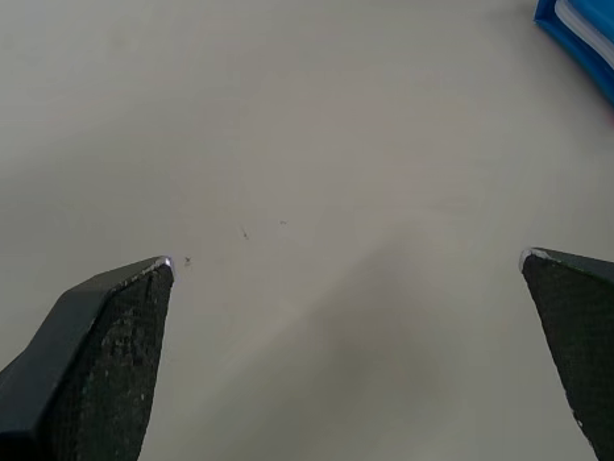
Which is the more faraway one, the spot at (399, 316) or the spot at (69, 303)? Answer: spot at (399, 316)
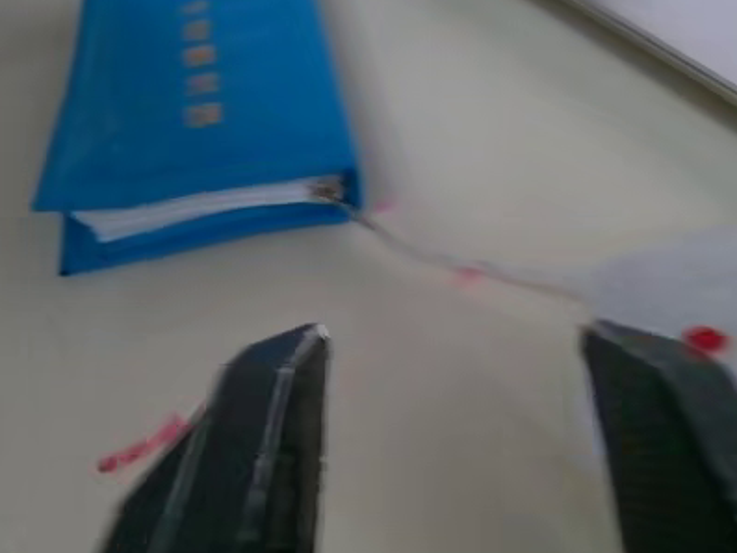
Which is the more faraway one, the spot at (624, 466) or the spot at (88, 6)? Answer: spot at (88, 6)
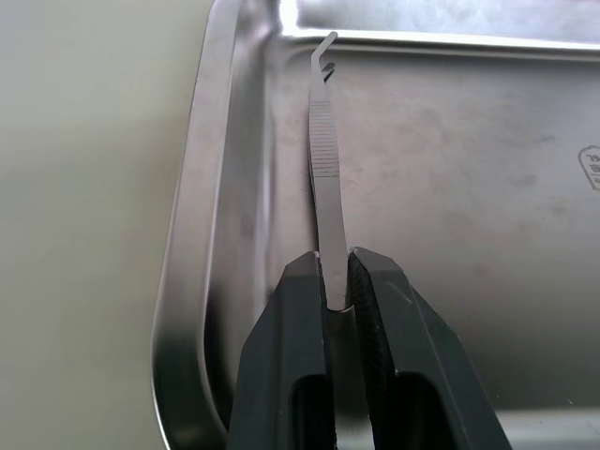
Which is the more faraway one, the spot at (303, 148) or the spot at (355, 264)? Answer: spot at (303, 148)
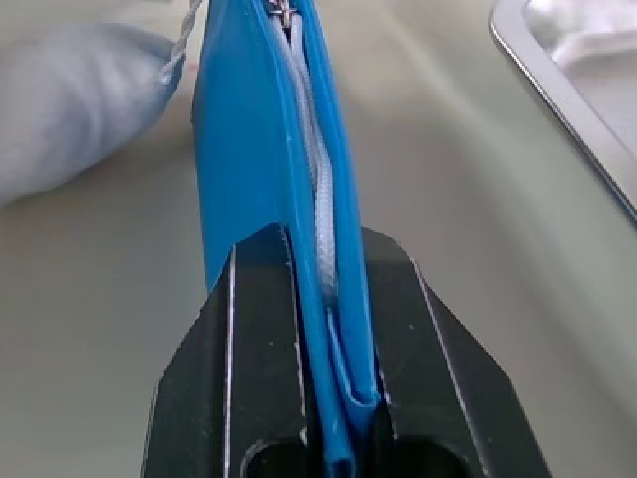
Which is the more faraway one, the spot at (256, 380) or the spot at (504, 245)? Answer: spot at (504, 245)
